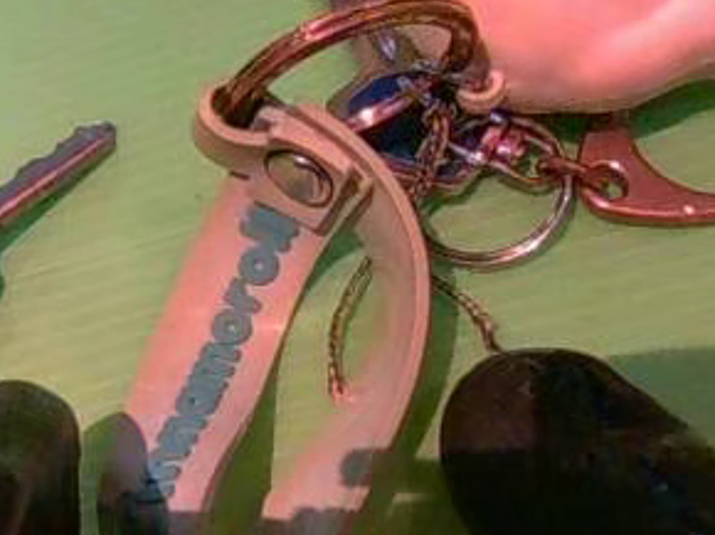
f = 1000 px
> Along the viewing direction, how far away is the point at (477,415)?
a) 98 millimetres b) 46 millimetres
a
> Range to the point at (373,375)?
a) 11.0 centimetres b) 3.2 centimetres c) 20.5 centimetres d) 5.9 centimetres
a
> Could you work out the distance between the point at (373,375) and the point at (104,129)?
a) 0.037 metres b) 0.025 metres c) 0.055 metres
c
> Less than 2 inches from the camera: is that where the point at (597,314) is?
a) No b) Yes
a
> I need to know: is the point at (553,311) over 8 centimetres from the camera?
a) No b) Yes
b
